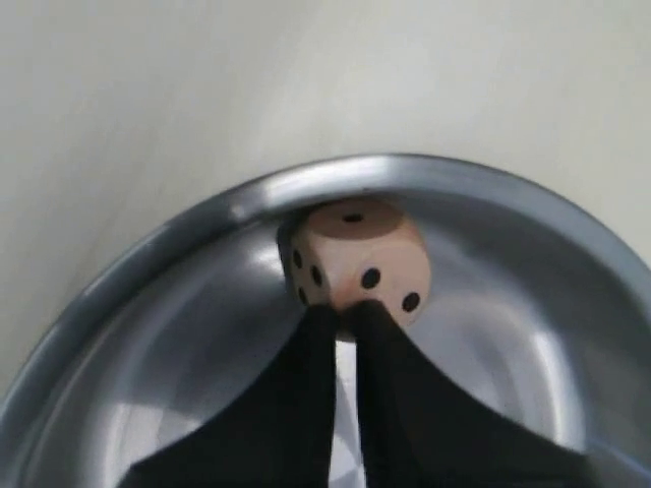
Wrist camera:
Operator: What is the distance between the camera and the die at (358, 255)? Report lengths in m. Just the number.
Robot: 0.12
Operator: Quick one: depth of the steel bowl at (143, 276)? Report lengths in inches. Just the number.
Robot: 4
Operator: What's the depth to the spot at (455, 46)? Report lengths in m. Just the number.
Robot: 0.16
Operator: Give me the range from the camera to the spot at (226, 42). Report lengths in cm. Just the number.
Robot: 14
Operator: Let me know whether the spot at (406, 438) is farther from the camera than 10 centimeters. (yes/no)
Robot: no
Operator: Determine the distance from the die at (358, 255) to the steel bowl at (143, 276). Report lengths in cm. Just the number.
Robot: 5
